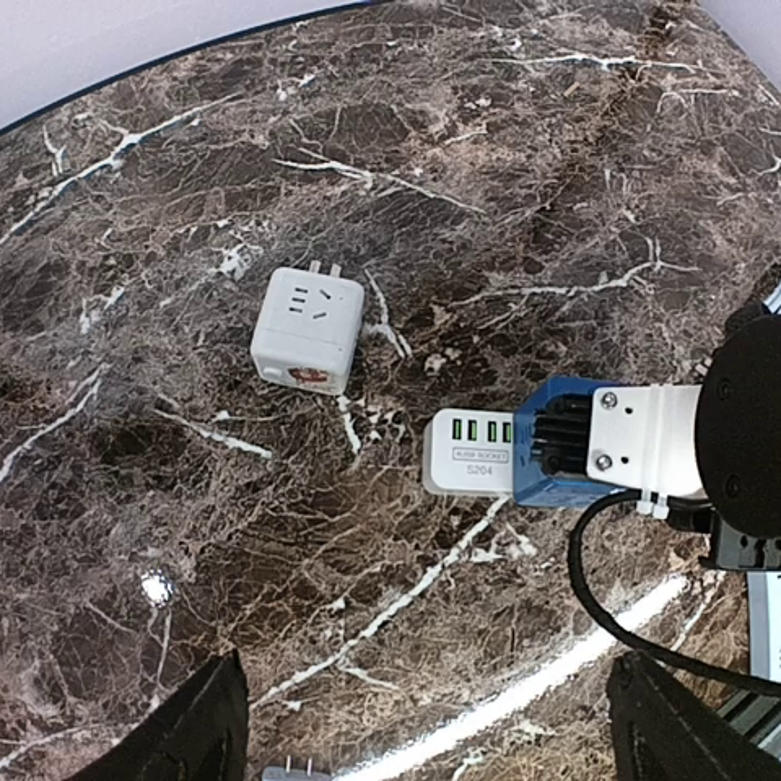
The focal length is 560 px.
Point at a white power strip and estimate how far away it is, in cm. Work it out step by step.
Location: (466, 462)
Edge pixels: (467, 495), (469, 411)
Apparent size = sqrt((469 - 467)^2 + (495 - 411)^2) = 84 px
True size: about 5.1 cm
Depth = focal length * true size / apparent size = 560 * 5.1 / 84 = 34.0 cm
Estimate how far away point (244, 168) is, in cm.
39.7
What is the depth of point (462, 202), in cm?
41.6
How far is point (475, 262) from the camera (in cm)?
40.2
